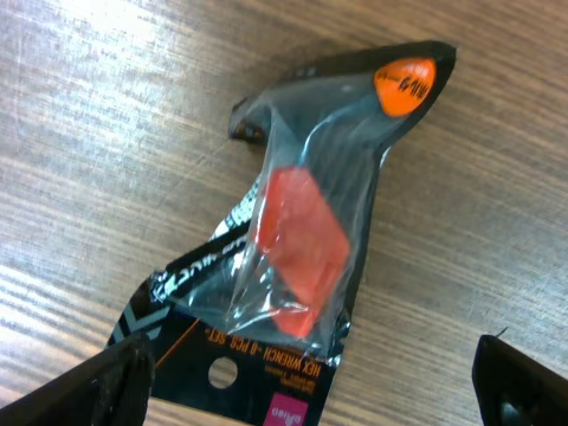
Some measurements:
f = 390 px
In this picture, the packet at pixel column 247, row 303 is left of the gripper or right? Use a full sentence. Answer: The lateral correction needed for the packet at pixel column 247, row 303 is to the left.
Along the gripper's pointing direction, would the packet at pixel column 247, row 303 lie beyond a 0.05 meters advance? Answer: no
